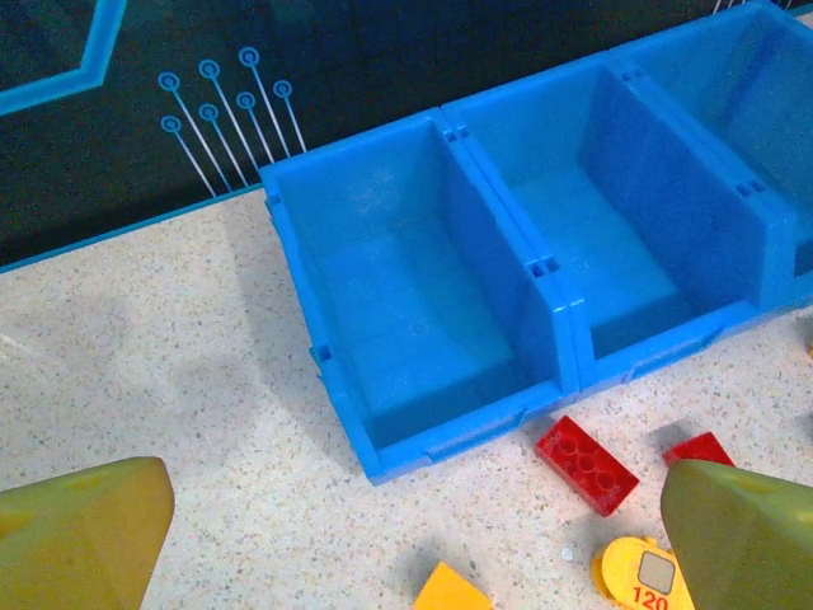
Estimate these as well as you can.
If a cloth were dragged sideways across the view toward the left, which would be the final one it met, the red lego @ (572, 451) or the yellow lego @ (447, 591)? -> the yellow lego
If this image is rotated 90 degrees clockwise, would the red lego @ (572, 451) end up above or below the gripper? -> below
